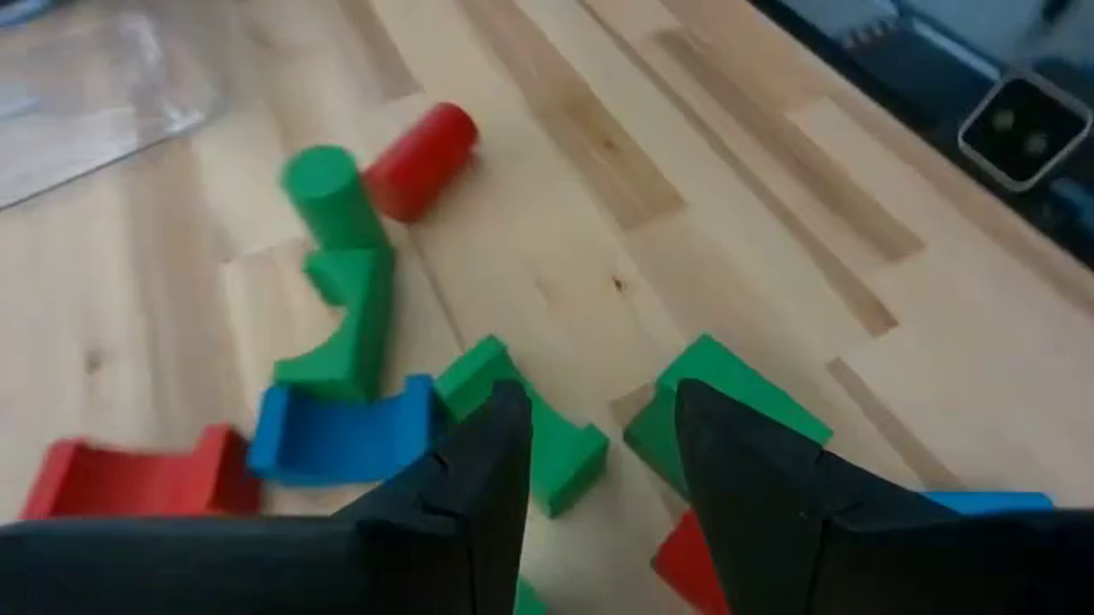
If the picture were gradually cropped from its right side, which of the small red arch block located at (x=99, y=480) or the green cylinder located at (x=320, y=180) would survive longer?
The small red arch block
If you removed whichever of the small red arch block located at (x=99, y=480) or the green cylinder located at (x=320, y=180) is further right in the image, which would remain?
The small red arch block
